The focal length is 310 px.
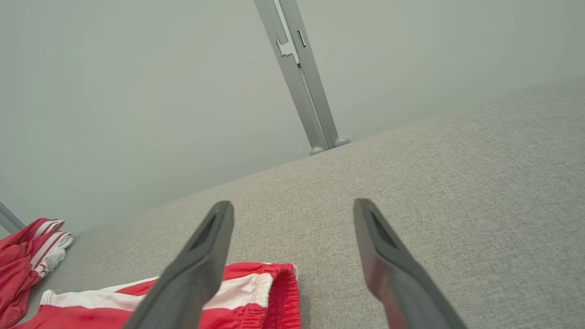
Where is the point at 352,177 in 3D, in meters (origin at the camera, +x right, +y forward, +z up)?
(0.069, 0.356, -0.016)

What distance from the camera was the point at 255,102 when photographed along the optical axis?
0.717 m

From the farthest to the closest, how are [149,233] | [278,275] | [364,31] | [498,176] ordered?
[364,31], [149,233], [498,176], [278,275]

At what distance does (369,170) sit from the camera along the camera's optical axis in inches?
14.11

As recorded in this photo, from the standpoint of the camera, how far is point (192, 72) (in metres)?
0.687

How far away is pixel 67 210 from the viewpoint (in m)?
0.880

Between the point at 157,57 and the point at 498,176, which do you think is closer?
the point at 498,176

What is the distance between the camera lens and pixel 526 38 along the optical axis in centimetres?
64.6

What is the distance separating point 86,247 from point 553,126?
2.103 feet

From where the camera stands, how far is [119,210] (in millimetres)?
875

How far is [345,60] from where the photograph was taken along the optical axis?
677 millimetres

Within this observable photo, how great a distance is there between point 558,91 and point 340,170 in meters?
0.284

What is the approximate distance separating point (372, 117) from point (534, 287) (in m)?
0.583

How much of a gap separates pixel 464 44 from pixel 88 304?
0.777m

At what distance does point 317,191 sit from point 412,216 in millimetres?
115

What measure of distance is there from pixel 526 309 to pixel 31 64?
95.1 cm

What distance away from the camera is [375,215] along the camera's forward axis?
9.5cm

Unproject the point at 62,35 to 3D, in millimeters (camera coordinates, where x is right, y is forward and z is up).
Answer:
(-501, 651, 282)

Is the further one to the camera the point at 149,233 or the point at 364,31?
the point at 364,31

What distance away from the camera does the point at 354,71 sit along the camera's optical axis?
27.04 inches

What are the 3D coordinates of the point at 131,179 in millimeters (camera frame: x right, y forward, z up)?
(-442, 822, -41)

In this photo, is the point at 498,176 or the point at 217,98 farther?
the point at 217,98

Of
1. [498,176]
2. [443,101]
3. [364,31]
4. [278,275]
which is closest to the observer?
[278,275]
